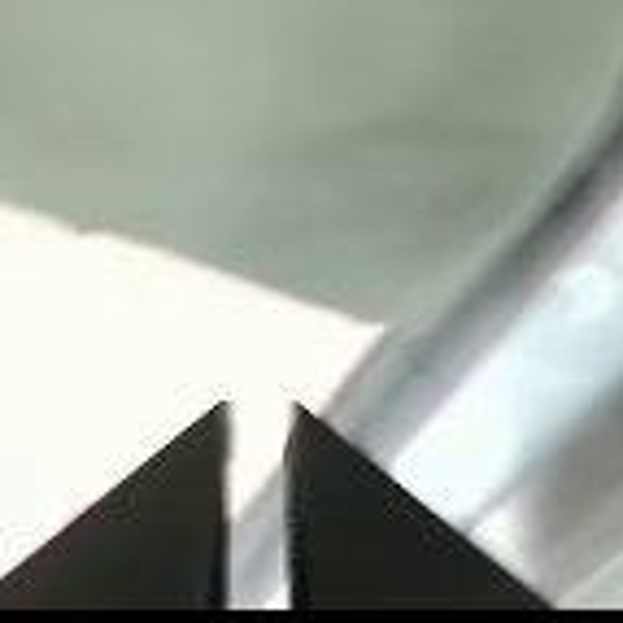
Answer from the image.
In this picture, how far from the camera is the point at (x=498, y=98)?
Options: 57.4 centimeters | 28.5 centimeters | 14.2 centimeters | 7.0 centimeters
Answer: 28.5 centimeters
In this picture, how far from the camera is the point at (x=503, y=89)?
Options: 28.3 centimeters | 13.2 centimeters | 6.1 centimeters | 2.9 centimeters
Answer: 28.3 centimeters
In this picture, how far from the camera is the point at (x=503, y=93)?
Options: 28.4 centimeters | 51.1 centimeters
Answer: 28.4 centimeters
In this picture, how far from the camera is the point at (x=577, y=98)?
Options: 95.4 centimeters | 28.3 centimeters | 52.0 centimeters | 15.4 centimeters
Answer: 28.3 centimeters
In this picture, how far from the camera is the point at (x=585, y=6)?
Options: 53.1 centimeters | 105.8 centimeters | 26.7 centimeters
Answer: 26.7 centimeters
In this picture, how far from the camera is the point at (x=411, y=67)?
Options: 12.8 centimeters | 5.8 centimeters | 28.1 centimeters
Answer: 28.1 centimeters
